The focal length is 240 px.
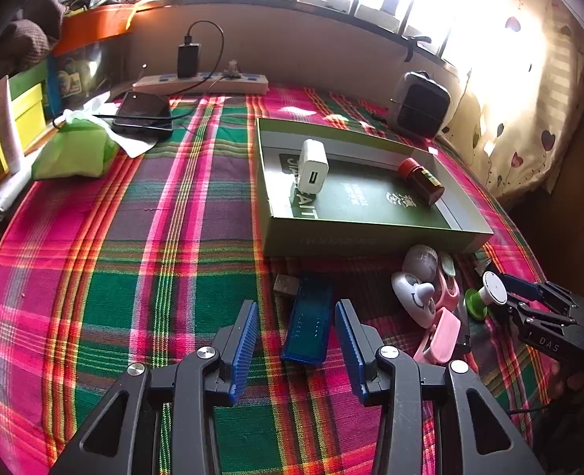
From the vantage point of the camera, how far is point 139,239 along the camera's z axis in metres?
0.145

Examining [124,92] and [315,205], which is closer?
[315,205]

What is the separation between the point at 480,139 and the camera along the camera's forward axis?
492mm

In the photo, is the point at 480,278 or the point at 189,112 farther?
the point at 189,112

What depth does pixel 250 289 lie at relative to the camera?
0.465ft

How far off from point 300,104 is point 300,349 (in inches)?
16.04

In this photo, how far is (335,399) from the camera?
107 millimetres

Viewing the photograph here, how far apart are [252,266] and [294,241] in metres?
0.031

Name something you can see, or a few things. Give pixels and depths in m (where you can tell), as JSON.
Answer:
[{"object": "white round toy", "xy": [413, 295], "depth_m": 0.136}, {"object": "green tissue pack", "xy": [75, 150]}, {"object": "shallow green box", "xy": [334, 242], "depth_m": 0.155}, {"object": "phone", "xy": [143, 112]}, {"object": "white USB charger", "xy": [312, 170], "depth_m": 0.194}, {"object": "white-and-green spool", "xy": [486, 295], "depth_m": 0.151}]

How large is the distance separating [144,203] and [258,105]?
0.263 m

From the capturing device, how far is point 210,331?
119 millimetres

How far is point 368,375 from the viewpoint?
0.069 metres

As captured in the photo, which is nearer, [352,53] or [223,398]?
[223,398]

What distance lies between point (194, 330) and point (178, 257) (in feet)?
0.165

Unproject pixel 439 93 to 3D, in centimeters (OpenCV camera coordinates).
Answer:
(28.3, -28.1, 33.9)

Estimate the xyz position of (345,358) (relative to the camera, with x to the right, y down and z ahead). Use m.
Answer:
(0.023, 0.051, 0.091)

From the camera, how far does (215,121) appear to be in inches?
10.55

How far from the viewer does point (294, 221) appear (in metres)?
0.135
